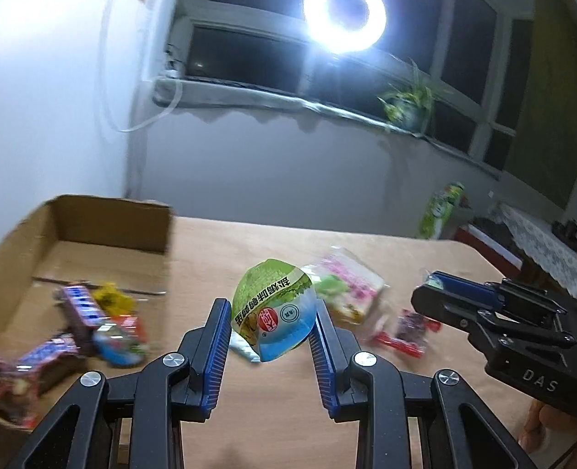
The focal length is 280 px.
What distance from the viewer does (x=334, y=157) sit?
0.854 meters

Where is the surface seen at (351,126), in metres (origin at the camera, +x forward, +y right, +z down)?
(0.821, 0.199, -0.334)

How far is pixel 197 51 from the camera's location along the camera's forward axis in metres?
1.195

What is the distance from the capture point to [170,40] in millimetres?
1055

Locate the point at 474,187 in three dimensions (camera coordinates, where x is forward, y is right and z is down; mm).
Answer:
(1091, 867, -214)

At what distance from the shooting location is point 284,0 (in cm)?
112.4

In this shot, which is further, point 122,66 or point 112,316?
point 122,66

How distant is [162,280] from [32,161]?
21.1 cm

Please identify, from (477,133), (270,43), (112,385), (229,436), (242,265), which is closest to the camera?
(112,385)

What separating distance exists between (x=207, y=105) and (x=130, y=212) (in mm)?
518

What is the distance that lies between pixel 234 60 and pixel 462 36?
1677 mm

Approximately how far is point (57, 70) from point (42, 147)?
0.099 m

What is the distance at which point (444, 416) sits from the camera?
0.053 m

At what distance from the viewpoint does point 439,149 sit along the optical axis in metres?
0.946

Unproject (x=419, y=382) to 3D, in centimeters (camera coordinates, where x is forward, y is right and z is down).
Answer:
(7.0, 4.0, 4.4)

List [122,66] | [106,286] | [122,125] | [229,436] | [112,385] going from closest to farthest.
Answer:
1. [112,385]
2. [229,436]
3. [106,286]
4. [122,66]
5. [122,125]

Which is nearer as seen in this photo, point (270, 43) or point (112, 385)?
point (112, 385)

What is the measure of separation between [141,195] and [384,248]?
2.227ft

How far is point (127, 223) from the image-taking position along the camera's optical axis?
0.939ft

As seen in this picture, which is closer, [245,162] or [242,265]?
[242,265]

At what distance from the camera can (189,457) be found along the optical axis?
0.440 feet

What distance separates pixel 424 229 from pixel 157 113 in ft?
3.541

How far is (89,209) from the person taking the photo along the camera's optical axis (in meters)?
0.266
